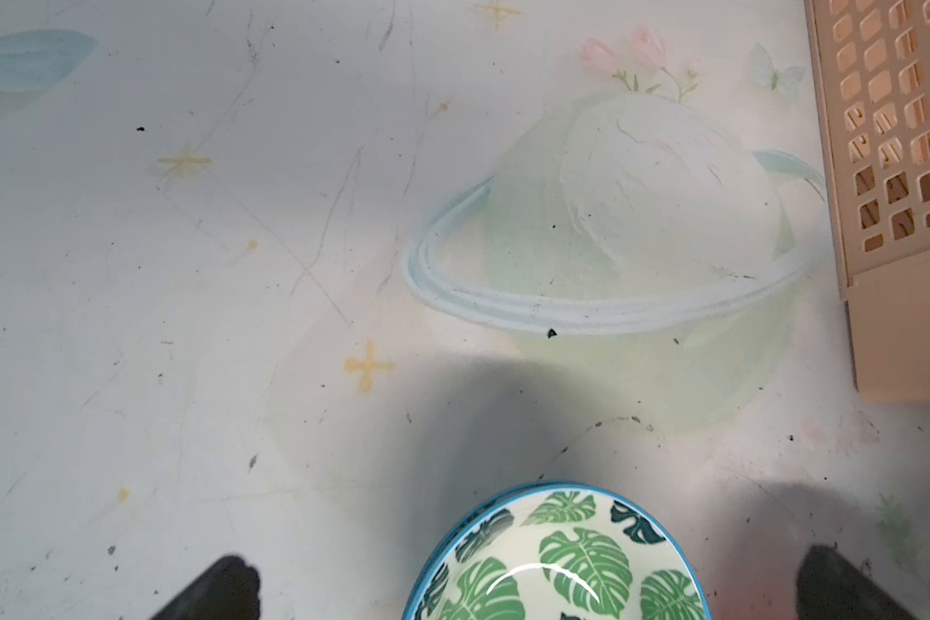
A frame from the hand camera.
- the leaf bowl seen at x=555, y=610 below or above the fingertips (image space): Below
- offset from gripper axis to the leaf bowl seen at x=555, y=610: Right: 13mm / down: 159mm
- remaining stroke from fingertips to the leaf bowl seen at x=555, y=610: 86mm
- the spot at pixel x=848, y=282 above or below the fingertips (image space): Above
